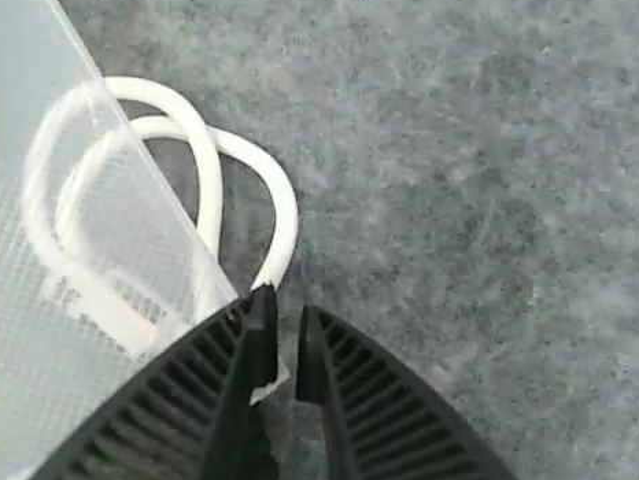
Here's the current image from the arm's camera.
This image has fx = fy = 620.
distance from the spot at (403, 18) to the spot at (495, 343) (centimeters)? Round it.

It's about 9 cm.

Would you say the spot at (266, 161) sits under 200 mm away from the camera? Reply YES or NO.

YES

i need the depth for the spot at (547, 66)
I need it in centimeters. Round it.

It's roughly 17 cm from the lens.

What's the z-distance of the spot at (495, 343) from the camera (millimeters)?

154 mm or so.

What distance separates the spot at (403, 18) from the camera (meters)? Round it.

It's 0.16 m away.

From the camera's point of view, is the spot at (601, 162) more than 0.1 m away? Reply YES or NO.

YES

